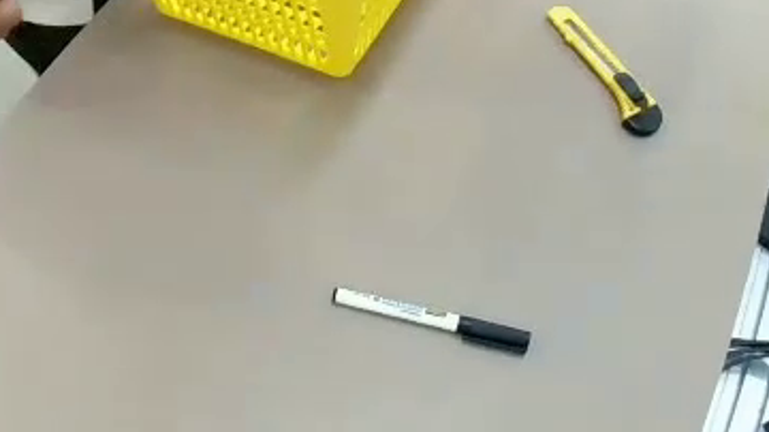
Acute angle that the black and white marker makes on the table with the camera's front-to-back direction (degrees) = 77
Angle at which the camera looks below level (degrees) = 61
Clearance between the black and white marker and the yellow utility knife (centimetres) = 20.0
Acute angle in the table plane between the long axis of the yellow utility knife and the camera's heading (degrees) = 30
